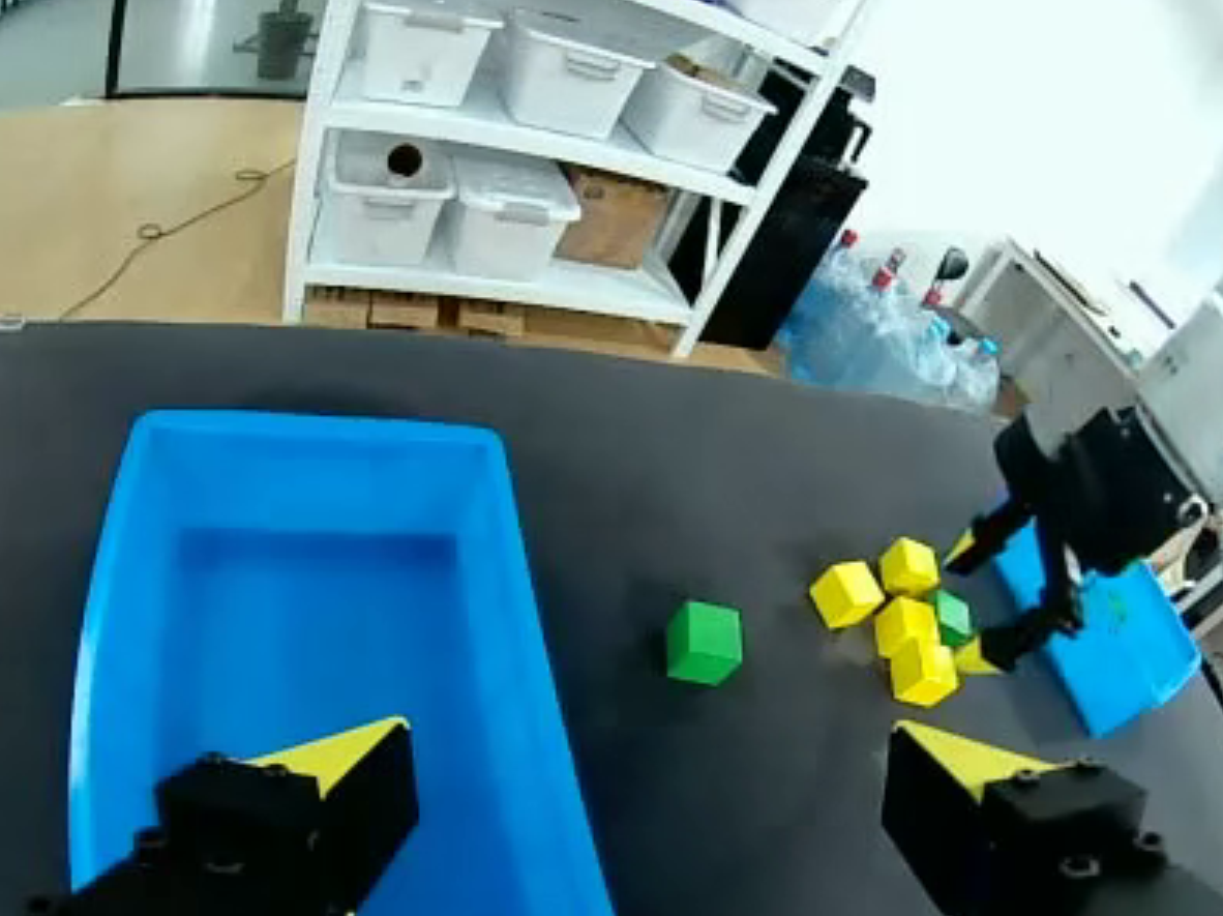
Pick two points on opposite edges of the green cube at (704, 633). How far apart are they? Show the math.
Real size ≈ 4.2 cm
Edge pixels: (704, 603), (704, 684)
Size in pixels = 684 - 603 = 81 px
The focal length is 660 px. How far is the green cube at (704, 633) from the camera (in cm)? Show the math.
Depth = focal length × real size / size in pixels = 660 × 4.2 / 81 = 34.2 cm
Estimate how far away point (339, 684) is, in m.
0.252
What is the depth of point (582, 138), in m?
1.336
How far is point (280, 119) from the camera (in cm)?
198.9
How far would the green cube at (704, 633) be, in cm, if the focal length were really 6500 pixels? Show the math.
Depth = focal length × real size / size in pixels = 6500 × 4.2 / 81 = 337.0 cm
